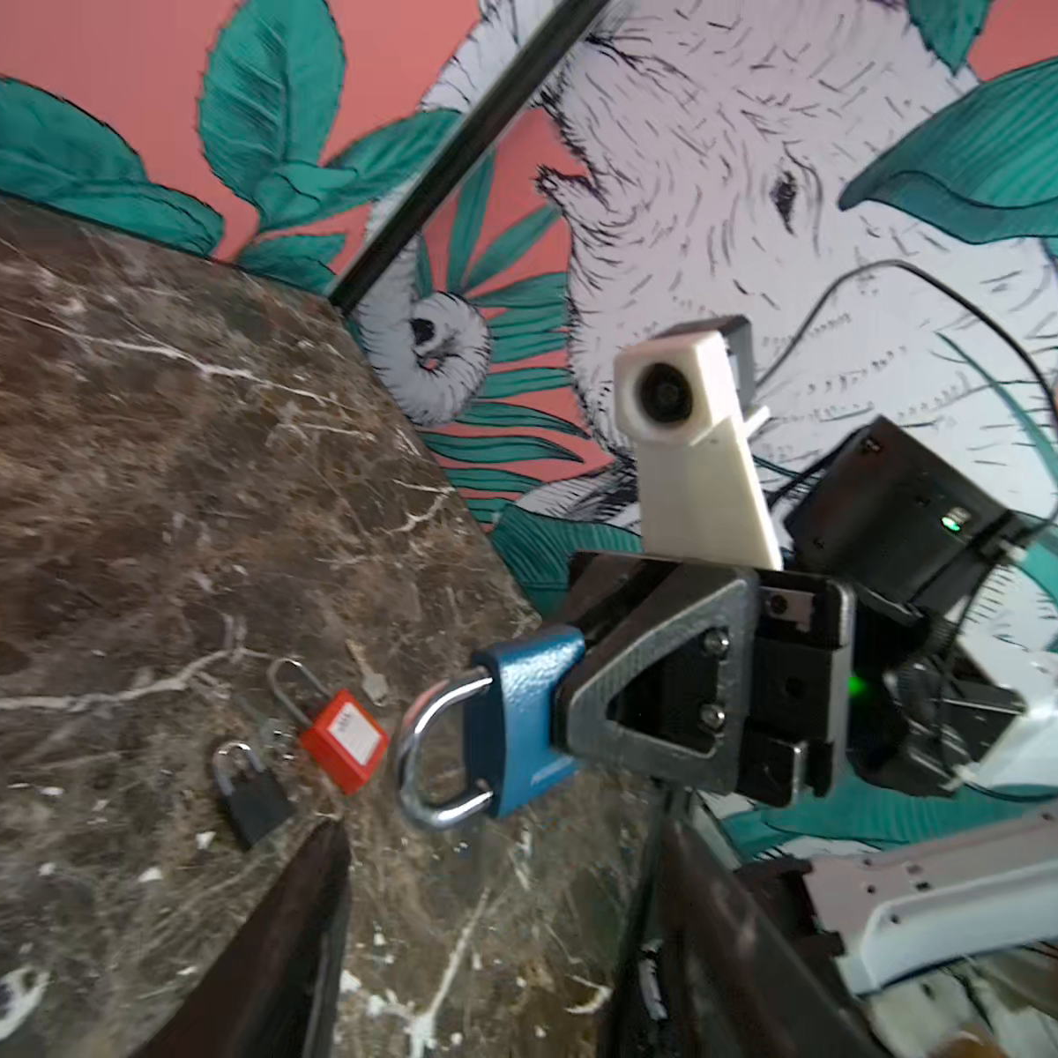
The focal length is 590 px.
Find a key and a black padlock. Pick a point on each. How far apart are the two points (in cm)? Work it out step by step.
Key: at (369, 680), depth ≈ 43.6 cm
Black padlock: at (255, 800), depth ≈ 30.9 cm
Gap across the image ≈ 4.1 cm
Depth gap = 43.6 - 30.9 = 12.7 cm
Total distance = √(gap across the image² + depth gap²) = √(4.1² + 12.7²) = 13.3 cm
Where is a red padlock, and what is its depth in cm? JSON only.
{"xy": [345, 741], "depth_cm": 36.2}
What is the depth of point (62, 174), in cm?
50.0
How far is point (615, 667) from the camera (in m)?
0.156
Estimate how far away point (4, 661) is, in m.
0.270
